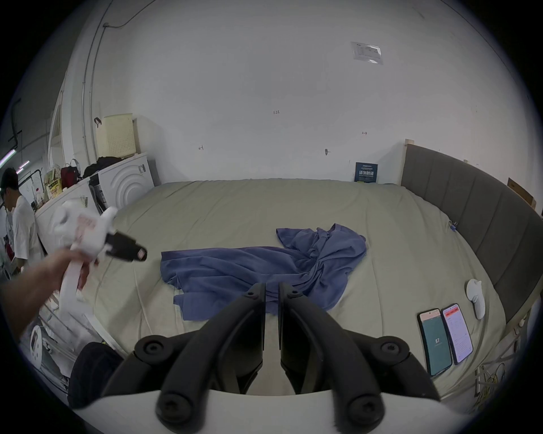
**Estimate the camera's range to the point at (x=177, y=320). (in m) Roughly is fine. Tell me briefly.**
About 0.26 m.

**I'm wondering how far the point at (x=200, y=273) is from the point at (x=144, y=195). (in m) Roughly is fine. Answer in a sentence.**
I'd say 1.11 m.

**how far away is the point at (x=200, y=273) from the camera in this shot
(in m) Roughly is fine. Answer in a sentence.**
I'd say 0.35 m.

**Guess how far the point at (x=333, y=177) is from the lens. (in m) Roughly is fine. Tell me briefly.**
1.09 m.

**Estimate depth: the point at (x=144, y=195). (in m) Roughly is fine. Tell me briefly.**
Roughly 1.02 m from the viewpoint.

**Range to the point at (x=333, y=123), in m? Roughly is fine. Tell me briefly.**
0.91 m, roughly.

**Range to the point at (x=348, y=187), in m? Roughly is fine. Answer in a sentence.**
It's roughly 0.87 m from the lens.

**distance from camera to the point at (x=231, y=289), in m? Roughly is fine. Tell me briefly.**
0.32 m or so.

